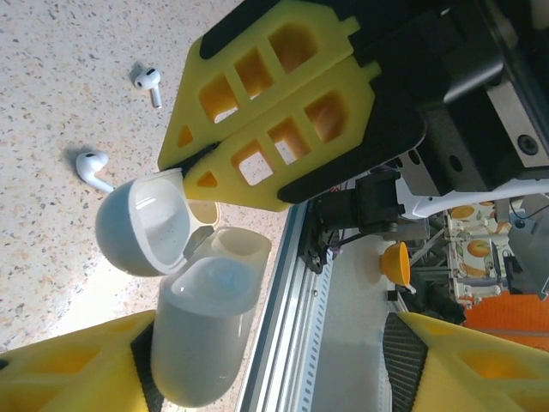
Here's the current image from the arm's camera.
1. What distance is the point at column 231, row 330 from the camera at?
2.7 inches
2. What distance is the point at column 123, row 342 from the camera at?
2.9 inches
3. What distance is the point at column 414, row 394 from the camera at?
2.9 inches
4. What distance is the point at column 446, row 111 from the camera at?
3.7 inches
